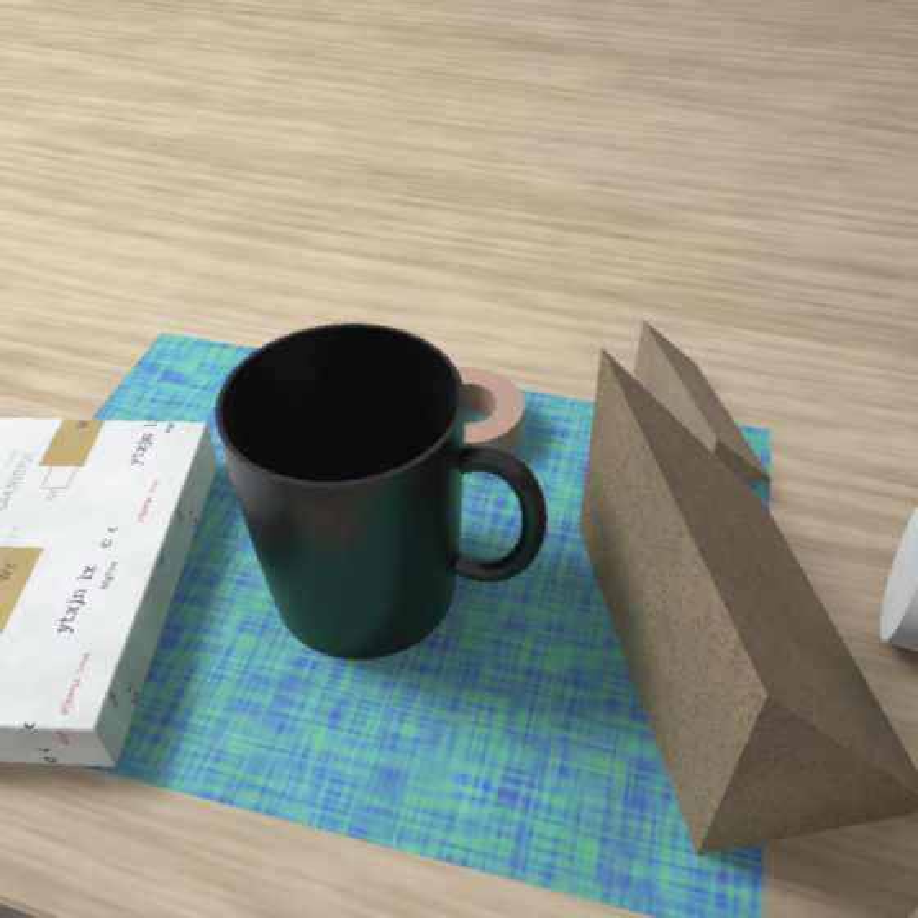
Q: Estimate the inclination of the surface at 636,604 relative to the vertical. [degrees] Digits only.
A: 0
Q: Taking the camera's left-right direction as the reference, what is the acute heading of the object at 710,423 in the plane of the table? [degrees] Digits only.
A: 77
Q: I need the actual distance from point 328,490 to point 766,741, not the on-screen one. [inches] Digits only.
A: 6.1
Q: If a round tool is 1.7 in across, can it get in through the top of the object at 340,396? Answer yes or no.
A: yes
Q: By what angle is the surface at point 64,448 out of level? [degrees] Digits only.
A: 0
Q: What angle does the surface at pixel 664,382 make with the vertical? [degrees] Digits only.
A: 0
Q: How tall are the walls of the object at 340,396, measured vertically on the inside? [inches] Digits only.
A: 4.3
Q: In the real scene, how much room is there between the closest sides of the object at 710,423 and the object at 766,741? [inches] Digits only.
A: 0.4
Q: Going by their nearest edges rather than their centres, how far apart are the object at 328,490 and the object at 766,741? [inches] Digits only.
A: 1.2
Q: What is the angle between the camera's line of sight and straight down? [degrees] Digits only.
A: 45
